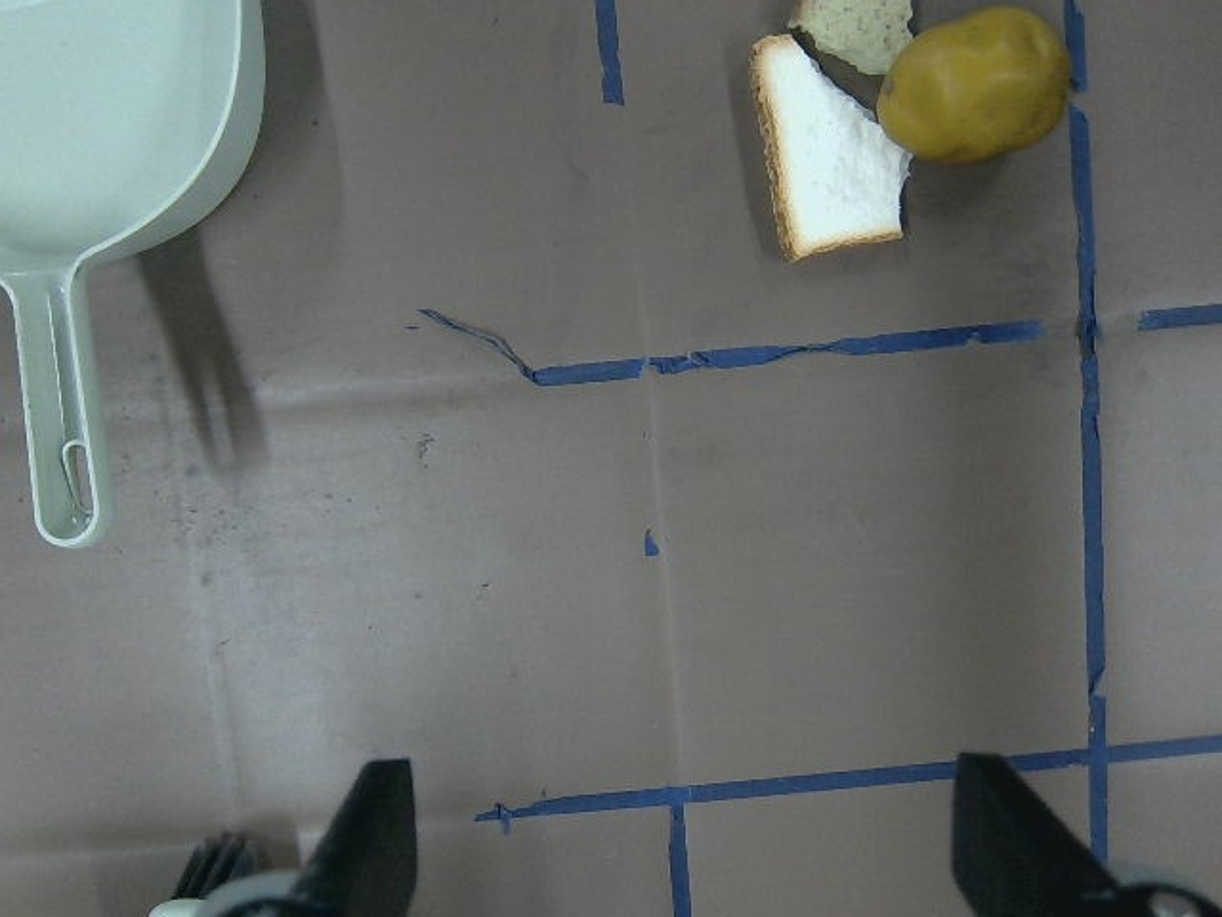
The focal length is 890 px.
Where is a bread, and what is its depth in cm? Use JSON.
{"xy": [837, 172], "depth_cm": 44.2}
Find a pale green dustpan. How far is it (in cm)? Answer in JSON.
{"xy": [128, 96], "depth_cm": 45.1}
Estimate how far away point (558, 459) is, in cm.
47.5
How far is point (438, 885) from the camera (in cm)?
50.3
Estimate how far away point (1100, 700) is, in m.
0.492
